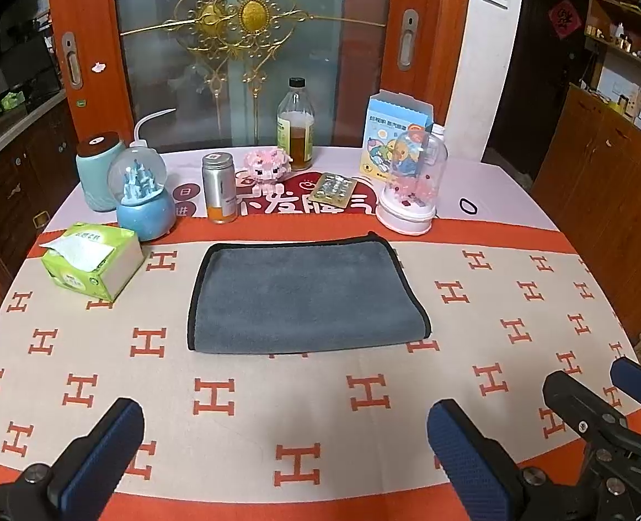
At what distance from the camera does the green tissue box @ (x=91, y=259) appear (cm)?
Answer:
38.3 cm or so.
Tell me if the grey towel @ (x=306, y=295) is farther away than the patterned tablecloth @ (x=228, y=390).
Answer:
yes
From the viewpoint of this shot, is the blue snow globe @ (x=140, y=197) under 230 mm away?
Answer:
no
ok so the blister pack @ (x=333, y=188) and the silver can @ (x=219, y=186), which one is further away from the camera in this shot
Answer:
The blister pack is further away.
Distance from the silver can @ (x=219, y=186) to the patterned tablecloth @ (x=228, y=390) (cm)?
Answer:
It's about 31.6 cm.
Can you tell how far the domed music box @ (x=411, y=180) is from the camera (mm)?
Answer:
I'd estimate 533 mm.
